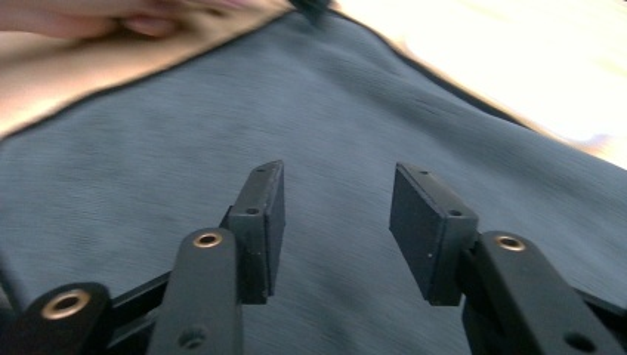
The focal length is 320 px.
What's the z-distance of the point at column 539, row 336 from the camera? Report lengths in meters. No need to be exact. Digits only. 0.05
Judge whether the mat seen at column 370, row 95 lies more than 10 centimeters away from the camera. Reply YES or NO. YES.
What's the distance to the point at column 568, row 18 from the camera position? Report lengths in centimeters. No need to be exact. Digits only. 34
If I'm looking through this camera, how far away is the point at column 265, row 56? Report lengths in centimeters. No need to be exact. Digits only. 25
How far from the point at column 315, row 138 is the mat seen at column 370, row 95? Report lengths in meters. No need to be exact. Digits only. 0.06
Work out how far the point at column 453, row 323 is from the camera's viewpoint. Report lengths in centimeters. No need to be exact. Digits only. 15
